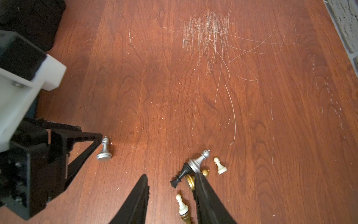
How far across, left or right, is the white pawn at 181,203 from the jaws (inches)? right by 0.5
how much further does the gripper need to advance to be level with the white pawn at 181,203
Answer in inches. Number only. 2.1
